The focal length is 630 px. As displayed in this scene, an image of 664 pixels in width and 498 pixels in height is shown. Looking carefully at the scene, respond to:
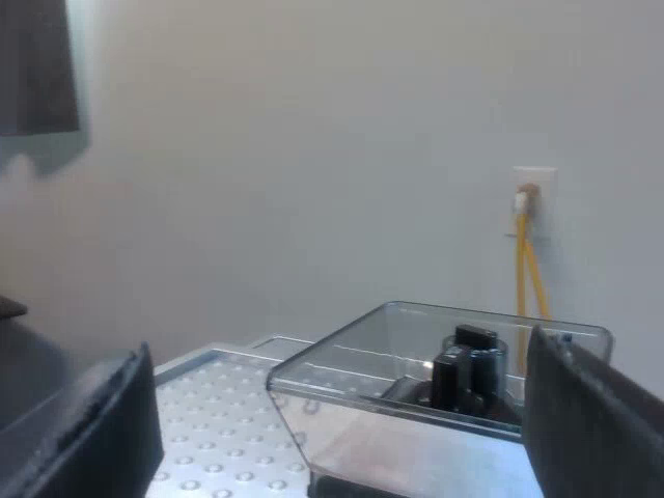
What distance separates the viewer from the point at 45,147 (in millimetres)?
1638

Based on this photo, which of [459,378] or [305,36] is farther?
[305,36]

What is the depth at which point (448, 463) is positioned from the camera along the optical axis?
250mm

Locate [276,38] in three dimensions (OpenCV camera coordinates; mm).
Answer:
(-123, -423, 1216)

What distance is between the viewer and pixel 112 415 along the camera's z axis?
8.5 centimetres

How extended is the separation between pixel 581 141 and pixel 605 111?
0.176 feet

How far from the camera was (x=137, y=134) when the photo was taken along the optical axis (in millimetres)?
1461

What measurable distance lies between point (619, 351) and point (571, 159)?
0.308 meters

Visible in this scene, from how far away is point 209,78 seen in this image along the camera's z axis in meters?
1.319

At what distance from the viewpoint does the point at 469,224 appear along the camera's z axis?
1.080 metres

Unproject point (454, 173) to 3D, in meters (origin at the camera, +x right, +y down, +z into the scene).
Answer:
(0.193, -0.147, 1.078)

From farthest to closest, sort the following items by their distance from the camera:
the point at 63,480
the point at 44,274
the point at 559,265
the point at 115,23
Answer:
the point at 44,274
the point at 115,23
the point at 559,265
the point at 63,480

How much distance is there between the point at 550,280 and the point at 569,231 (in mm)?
84

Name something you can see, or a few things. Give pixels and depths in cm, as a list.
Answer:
- bean hopper (436,363): 29.0 cm
- espresso machine (219,415): 38.9 cm

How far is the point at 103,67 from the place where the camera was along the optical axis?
4.838 feet

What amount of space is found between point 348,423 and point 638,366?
2.782 ft

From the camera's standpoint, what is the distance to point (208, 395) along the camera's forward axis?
42.3 cm

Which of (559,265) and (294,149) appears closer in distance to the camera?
(559,265)
